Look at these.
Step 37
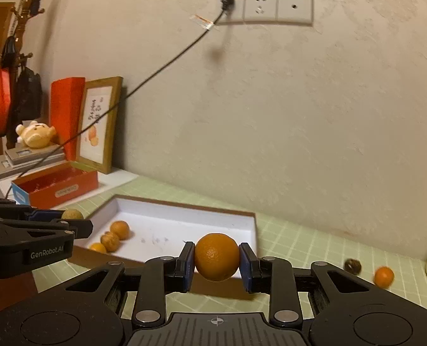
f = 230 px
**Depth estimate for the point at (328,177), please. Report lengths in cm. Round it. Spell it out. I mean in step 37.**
fifty-two centimetres

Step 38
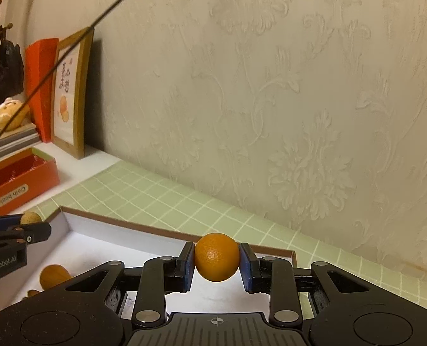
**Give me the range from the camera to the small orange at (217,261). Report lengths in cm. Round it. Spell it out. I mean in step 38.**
twelve centimetres

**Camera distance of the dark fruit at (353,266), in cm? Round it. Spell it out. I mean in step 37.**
thirty-seven centimetres

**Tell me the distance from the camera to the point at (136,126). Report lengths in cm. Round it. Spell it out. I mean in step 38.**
fifty-two centimetres

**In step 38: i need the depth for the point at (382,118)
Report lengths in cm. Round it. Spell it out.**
twenty-four centimetres

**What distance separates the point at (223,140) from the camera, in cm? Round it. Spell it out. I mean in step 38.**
forty centimetres

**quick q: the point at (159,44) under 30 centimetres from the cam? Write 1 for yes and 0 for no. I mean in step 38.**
0

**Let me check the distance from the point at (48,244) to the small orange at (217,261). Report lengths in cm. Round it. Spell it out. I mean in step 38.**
twenty-eight centimetres

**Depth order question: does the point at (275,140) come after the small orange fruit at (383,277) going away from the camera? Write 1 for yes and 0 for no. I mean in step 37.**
1

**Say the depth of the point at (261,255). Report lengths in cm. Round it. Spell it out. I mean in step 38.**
twenty-six centimetres

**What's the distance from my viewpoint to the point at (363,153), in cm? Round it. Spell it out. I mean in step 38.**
twenty-eight centimetres

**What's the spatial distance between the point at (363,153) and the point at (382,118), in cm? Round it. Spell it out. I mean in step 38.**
six centimetres

